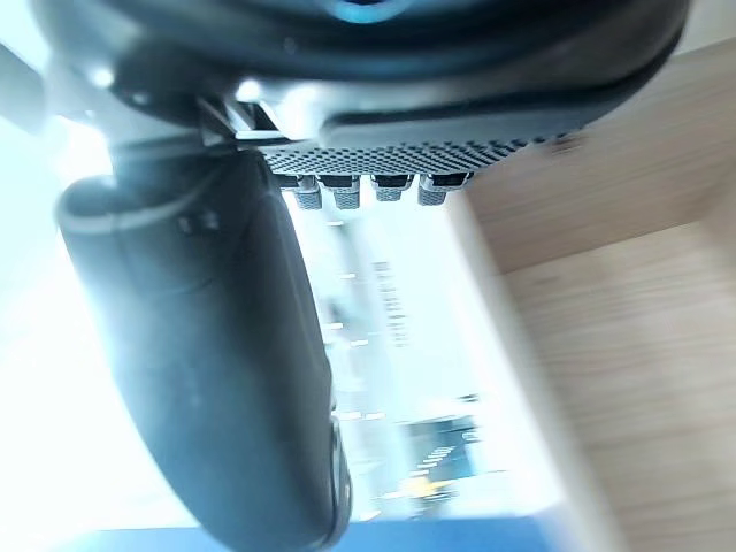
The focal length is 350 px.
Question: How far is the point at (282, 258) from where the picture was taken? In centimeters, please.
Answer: Around 6.4 centimeters.

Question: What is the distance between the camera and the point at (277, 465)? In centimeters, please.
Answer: Around 6.9 centimeters.

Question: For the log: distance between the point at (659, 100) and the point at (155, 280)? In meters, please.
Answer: Around 0.386 meters.

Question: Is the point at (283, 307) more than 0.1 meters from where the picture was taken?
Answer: No.

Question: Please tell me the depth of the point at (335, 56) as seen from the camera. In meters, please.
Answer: Around 0.045 meters.

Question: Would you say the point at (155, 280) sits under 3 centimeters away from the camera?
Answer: No.

